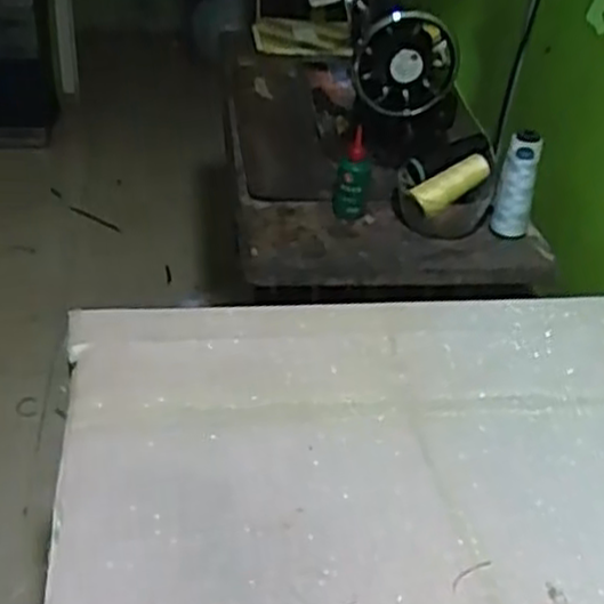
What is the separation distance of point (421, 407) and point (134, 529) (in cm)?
29.4

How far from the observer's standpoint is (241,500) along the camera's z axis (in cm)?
70.6

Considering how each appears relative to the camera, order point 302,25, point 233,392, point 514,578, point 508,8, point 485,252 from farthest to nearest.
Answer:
1. point 302,25
2. point 508,8
3. point 485,252
4. point 233,392
5. point 514,578

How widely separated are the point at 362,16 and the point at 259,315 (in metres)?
0.524

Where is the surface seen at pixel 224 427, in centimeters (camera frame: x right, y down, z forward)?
(-7.1, 11.5, 78.0)

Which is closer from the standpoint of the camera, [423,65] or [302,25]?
[423,65]

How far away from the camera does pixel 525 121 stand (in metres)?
1.095

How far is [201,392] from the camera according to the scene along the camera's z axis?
0.816m

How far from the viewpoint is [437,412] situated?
810mm

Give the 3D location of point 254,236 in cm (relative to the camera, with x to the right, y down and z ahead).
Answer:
(-6.0, -8.1, 105.9)

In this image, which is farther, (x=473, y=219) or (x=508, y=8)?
(x=508, y=8)

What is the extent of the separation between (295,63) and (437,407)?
781 mm

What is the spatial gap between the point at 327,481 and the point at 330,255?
0.363 meters

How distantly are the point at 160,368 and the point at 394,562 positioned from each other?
306mm

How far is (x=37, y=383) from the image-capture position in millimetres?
1895

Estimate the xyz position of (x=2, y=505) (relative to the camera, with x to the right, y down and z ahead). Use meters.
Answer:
(-0.557, 0.378, 1.582)

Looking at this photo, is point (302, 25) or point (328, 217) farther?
point (302, 25)

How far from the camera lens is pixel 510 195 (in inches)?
40.52

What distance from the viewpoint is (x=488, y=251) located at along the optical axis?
1.034 m

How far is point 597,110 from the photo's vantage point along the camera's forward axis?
3.256 ft

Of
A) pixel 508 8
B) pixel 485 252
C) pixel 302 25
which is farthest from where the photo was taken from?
pixel 302 25

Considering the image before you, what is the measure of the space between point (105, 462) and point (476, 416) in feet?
1.126

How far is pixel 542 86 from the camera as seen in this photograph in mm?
1065
